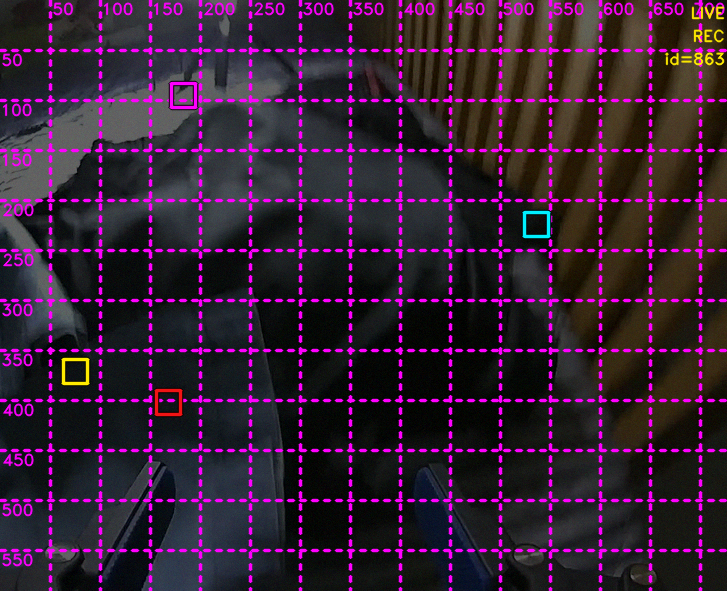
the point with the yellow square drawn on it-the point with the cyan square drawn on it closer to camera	The point with the yellow square drawn on it
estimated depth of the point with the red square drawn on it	20 cm
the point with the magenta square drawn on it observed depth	61 cm
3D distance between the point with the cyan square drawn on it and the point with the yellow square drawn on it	37 cm
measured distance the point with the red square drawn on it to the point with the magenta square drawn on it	59 cm
